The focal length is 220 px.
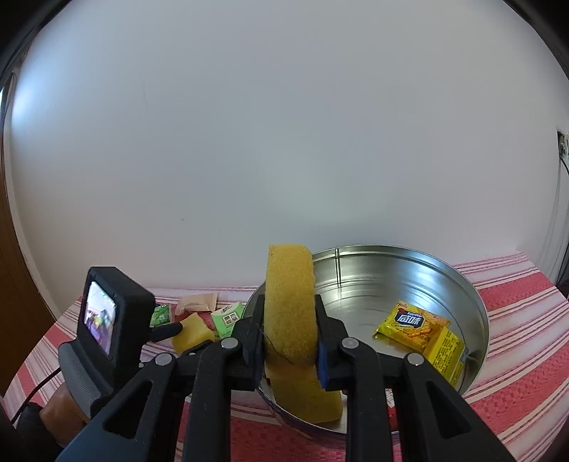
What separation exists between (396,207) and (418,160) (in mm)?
85

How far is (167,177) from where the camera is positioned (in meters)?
0.344

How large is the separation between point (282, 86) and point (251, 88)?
46mm

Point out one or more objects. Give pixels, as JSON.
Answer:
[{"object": "round metal tin", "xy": [463, 280]}]

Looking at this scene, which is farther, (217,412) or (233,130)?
(233,130)

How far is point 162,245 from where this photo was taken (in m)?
0.416

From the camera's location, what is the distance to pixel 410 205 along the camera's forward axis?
31.1cm

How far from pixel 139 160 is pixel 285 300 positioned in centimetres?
41.4

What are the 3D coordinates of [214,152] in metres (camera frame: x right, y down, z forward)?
(-0.115, -0.151, 0.316)

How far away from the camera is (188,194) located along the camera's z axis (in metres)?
0.355

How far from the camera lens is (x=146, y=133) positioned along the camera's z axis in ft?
1.005

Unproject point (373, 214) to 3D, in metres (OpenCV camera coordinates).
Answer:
(0.138, -0.053, 0.328)

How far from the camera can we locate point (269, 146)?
30.3 cm

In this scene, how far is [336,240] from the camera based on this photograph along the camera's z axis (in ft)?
1.174

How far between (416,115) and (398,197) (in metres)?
0.136

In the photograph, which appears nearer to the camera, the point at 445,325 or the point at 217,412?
the point at 217,412

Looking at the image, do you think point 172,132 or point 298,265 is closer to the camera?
point 298,265

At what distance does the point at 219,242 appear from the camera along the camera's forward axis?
39.1cm
